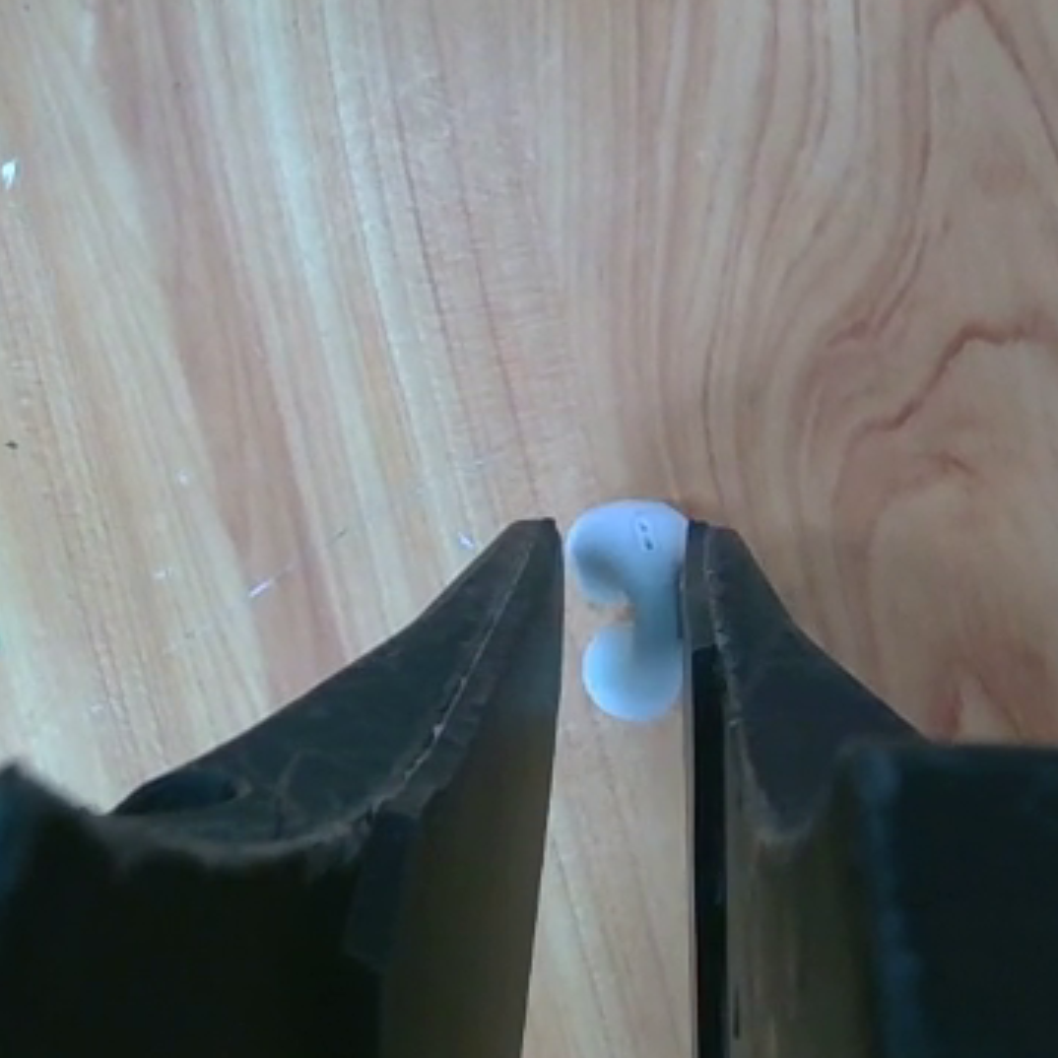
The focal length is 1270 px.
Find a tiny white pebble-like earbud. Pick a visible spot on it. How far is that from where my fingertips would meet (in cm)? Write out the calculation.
Where the fingertips would meet: at (607, 560), depth ≈ 14.9 cm
Tiny white pebble-like earbud: at (630, 533), depth ≈ 16.3 cm
Ahead = object depth - fingertip depth = 16.3 - 14.9 = 1.4 cm
Right of the fingertips ≈ 0.2 cm
Down from the fingertips ≈ -0.2 cm
Total distance = √(ahead² + right² + down²) = √(1.4² + 0.2² + (-0.2)²) = 1.4 cm
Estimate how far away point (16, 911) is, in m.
0.04
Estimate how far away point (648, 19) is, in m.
0.16
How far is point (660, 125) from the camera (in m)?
0.16
